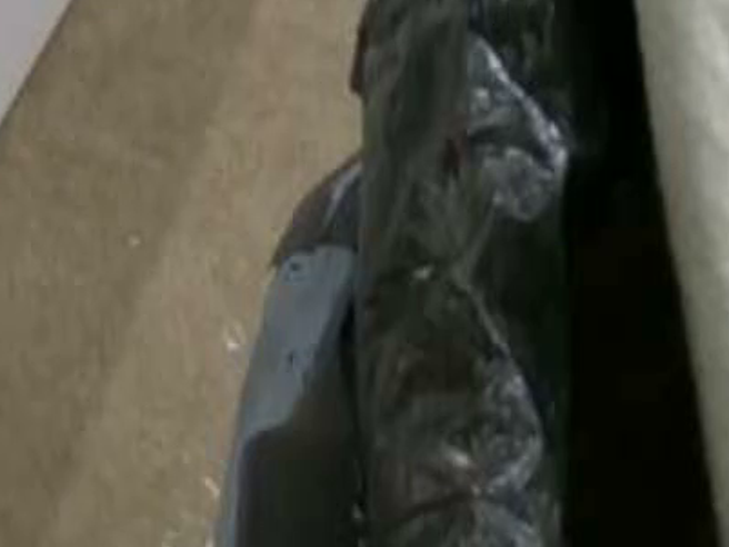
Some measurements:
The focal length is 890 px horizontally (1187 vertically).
Tell me if the point at (33, 480) is nearer to the camera than 30 cm.
no
Tell me if the point at (22, 264) is nearer to the camera than 40 cm.
no
Tell me if the point at (66, 60) is nearer to the camera than 40 cm.
no
Tell me if the point at (206, 308) is nearer to the camera than 42 cm.
no
Tell me if the point at (13, 397) is nearer to the camera than 30 cm.
no
Tell me if the point at (228, 73) is nearer to the camera than 200 cm.
yes
Guess how far the point at (159, 157) is from the lens. Roughly is fine.
Estimated at 70 cm.
